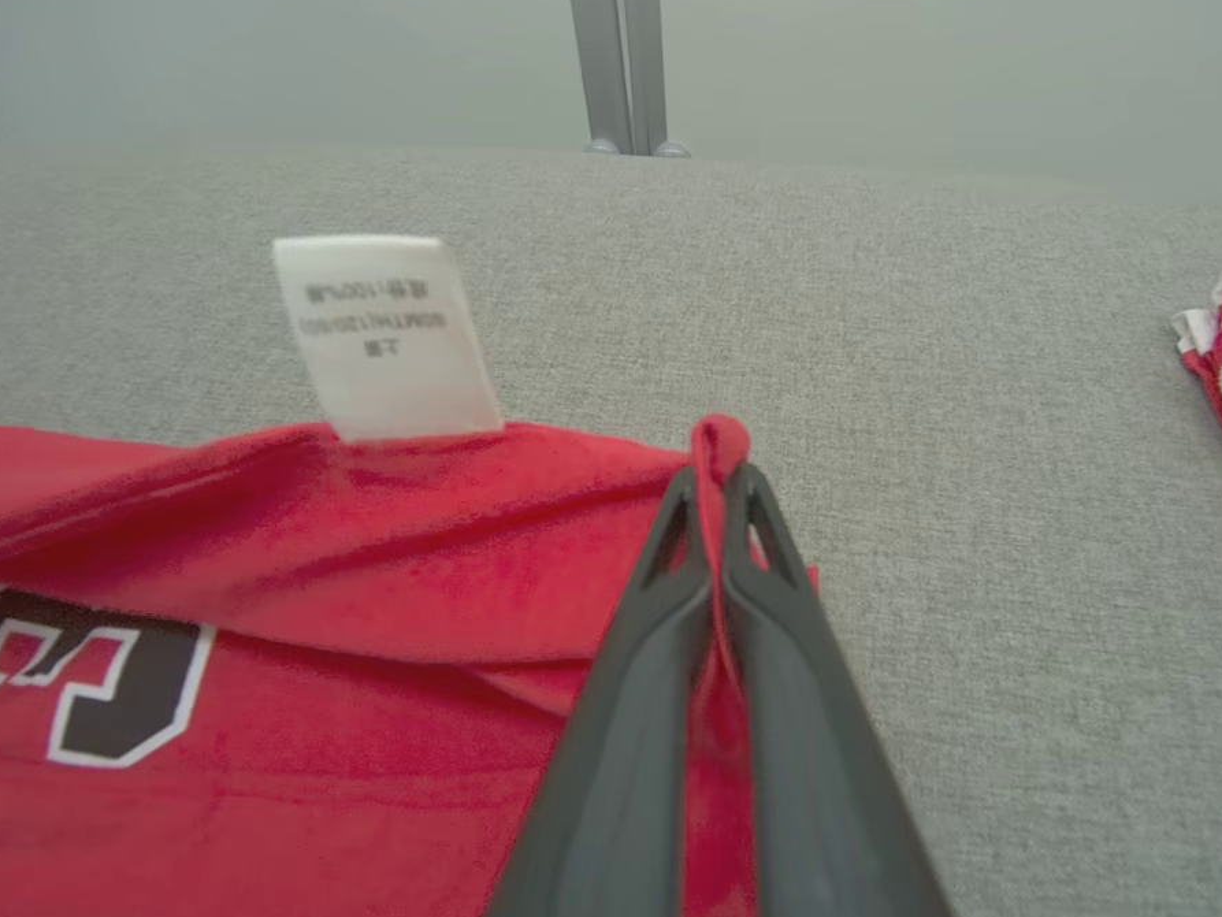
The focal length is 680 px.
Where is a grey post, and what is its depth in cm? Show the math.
Pixel: (621, 43)
Opposite edges: (577, 54), (663, 43)
Size in the image = sqrt((663 - 577)^2 + (54 - 43)^2) = 87 px
True size ≈ 7.8 cm
Distance from the camera = focal length * true size / size in the image = 680 * 7.8 / 87 = 61.0 cm
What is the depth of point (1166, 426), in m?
0.207
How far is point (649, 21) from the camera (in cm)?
56.7
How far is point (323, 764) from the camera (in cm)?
14.2
